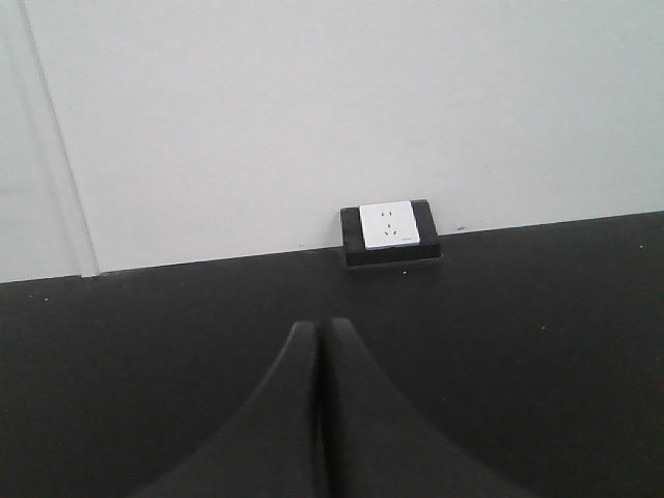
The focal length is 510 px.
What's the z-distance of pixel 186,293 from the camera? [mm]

755 millimeters.

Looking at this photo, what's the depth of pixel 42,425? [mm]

509 millimeters.

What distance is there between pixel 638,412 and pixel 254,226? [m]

0.588 meters.

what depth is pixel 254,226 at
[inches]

33.6 inches.

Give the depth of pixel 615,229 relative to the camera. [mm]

810 millimeters.

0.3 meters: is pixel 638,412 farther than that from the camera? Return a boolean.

True

